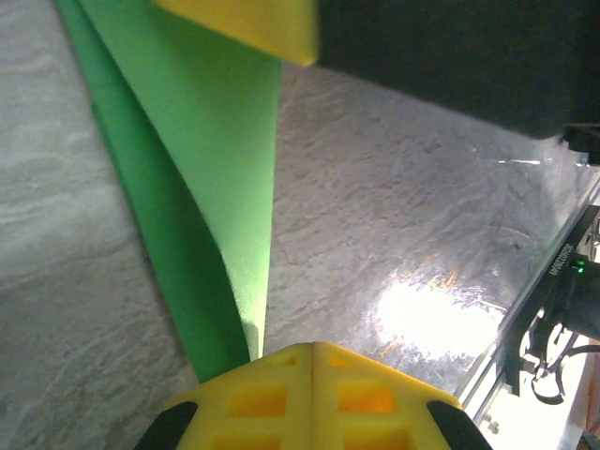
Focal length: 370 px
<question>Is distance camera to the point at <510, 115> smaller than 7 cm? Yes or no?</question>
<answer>Yes</answer>
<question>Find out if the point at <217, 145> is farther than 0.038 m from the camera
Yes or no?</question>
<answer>Yes</answer>
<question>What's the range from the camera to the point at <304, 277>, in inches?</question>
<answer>4.3</answer>
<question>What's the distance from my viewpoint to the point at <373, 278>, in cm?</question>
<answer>13.5</answer>
